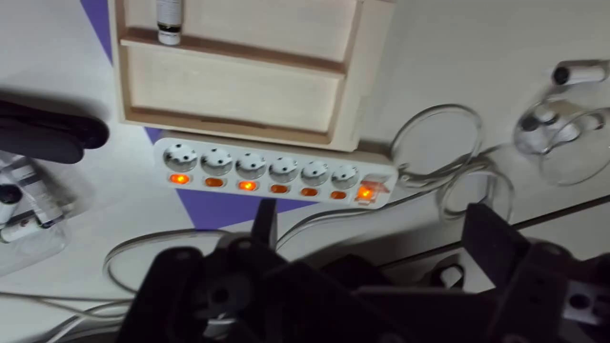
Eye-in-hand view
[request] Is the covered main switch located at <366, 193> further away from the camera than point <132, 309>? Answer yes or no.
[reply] yes
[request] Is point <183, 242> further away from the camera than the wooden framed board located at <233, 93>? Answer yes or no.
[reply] yes
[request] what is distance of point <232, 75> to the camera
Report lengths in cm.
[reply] roughly 40.8 centimeters
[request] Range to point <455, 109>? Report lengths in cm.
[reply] roughly 48.2 centimeters
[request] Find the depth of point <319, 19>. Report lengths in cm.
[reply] roughly 39.1 centimeters
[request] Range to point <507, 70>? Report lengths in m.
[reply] roughly 0.467 meters
